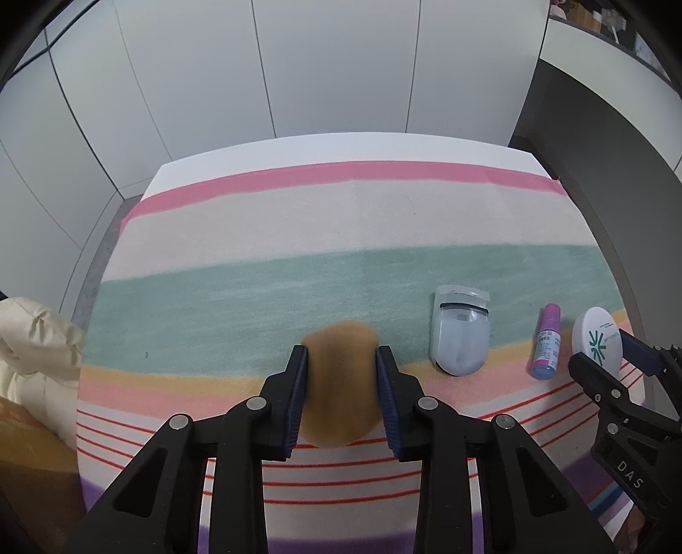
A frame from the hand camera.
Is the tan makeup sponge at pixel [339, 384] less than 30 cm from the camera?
Yes
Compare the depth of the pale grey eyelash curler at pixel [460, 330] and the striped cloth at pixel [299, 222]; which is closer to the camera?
The pale grey eyelash curler
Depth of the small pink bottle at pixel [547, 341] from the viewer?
Approximately 13.6 cm
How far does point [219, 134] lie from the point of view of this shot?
Approximately 77.3 cm
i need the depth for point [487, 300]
Approximately 14.9 cm
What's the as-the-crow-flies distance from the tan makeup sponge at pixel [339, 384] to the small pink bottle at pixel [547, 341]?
Approximately 14.5 cm
